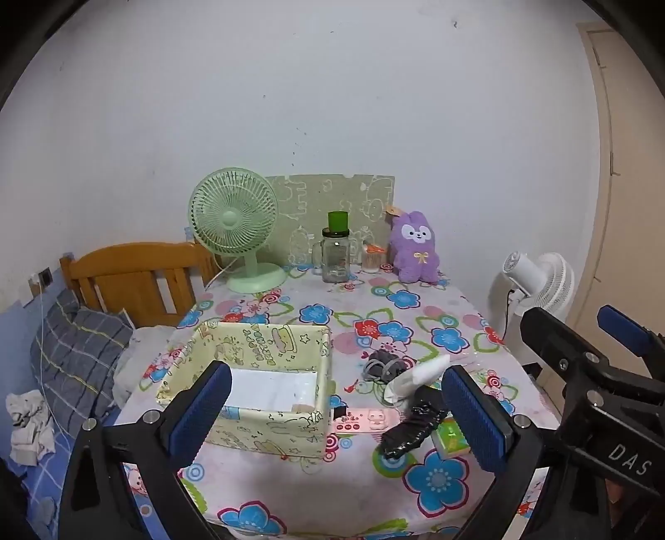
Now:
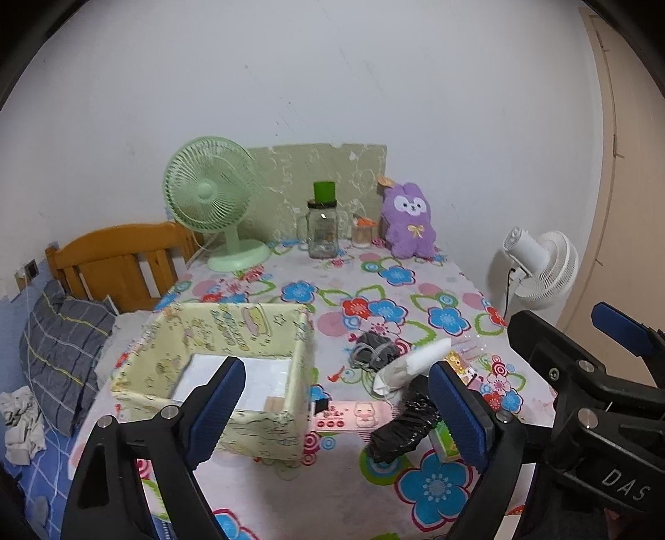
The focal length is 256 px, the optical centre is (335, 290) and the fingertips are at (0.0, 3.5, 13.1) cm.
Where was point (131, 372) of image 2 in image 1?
[171, 382]
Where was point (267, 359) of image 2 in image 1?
[291, 372]
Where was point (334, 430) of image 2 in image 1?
[351, 432]
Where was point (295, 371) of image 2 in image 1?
[323, 381]
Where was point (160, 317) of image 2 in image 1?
[196, 334]
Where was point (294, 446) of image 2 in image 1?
[321, 443]
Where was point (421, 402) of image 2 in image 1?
[424, 407]
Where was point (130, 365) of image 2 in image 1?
[171, 376]
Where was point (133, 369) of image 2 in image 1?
[173, 379]
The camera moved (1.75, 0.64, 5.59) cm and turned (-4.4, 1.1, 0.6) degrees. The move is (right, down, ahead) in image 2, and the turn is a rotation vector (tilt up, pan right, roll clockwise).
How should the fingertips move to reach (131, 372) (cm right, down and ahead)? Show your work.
Same point in image 1: (171, 382)
Lens distortion: too large to triangulate
Depth ≈ 20.1 cm
Right of the camera ≈ -22.1 cm
Down from the camera ≈ 8.9 cm
Offset = (right, down, depth) − fingertips = (-22.1, 8.9, 20.1) − (0.0, 3.5, 13.1) = (-22.1, 5.4, 7.0) cm
Would closing now pinch that exact spot? no
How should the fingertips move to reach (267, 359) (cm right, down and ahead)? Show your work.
Same point in image 1: (291, 372)
Lens distortion: too large to triangulate
Depth ≈ 33.0 cm
Right of the camera ≈ -9.2 cm
Down from the camera ≈ 9.3 cm
Offset = (right, down, depth) − fingertips = (-9.2, 9.3, 33.0) − (0.0, 3.5, 13.1) = (-9.2, 5.8, 19.9) cm
Would closing now pinch that exact spot? no
